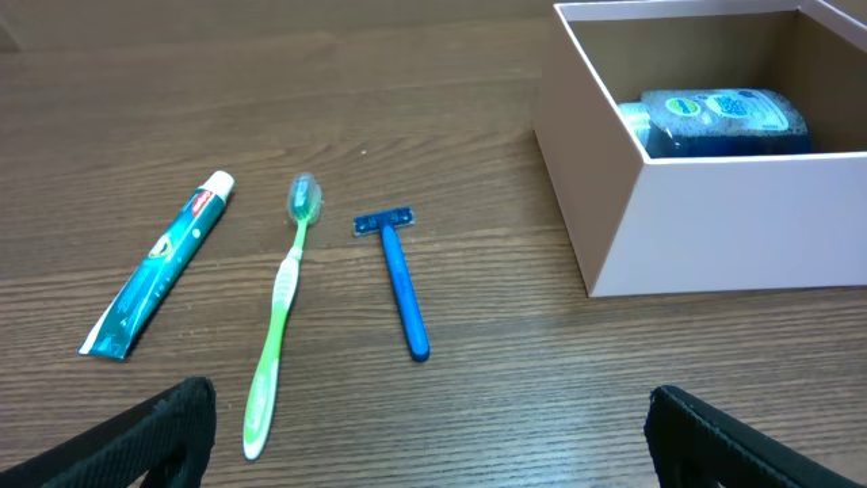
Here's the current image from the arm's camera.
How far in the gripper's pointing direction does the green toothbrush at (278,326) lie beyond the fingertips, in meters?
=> Roughly 0.134 meters.
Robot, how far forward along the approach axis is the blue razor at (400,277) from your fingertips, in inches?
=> Roughly 6.3 inches.
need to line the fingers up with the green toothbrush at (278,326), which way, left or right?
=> Left.
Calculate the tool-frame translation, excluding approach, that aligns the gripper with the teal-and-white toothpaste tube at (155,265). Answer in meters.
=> Left: 0.176 meters, then down: 0.058 meters.
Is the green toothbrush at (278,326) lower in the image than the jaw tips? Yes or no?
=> No.
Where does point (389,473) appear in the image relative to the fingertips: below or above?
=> Below.
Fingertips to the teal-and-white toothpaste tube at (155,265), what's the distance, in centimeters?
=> Roughly 25.0 centimeters.
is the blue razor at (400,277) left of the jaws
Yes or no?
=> Yes.
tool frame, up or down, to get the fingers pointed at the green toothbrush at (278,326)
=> Down.
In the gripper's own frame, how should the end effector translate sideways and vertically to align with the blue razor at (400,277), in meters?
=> Left: 0.022 meters, then down: 0.061 meters.
